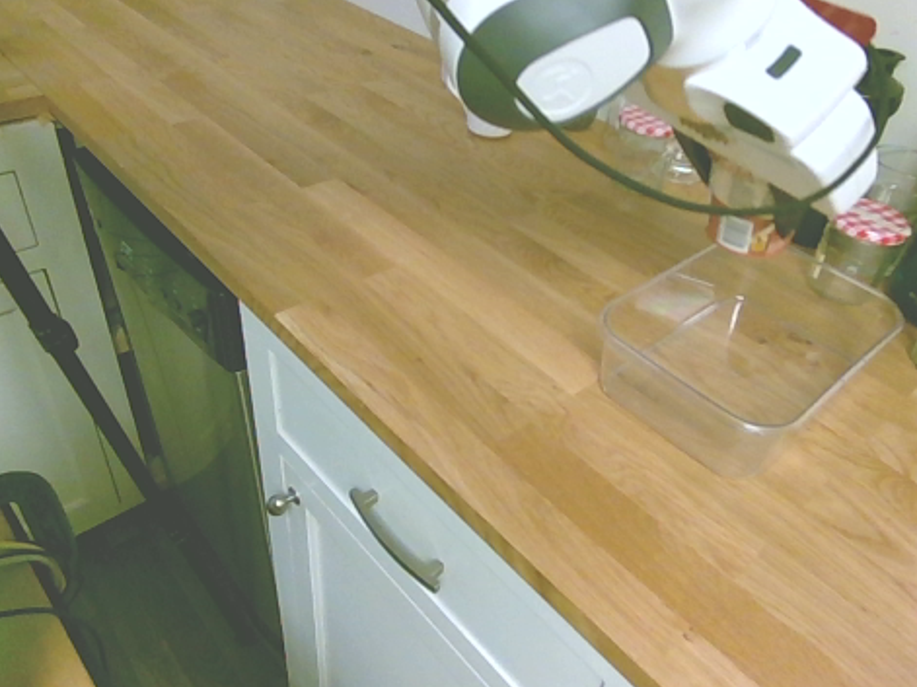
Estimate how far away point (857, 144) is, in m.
0.430
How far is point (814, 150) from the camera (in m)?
0.420
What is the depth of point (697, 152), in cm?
57.4
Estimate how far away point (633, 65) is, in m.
0.377
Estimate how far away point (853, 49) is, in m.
0.404
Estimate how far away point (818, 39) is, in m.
0.408
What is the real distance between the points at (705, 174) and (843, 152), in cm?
17.3
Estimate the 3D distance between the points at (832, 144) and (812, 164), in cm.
1.4
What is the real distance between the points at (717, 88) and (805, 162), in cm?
6.6
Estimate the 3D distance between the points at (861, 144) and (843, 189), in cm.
2.7
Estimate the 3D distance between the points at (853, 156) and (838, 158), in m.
0.013
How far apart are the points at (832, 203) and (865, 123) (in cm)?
4.9
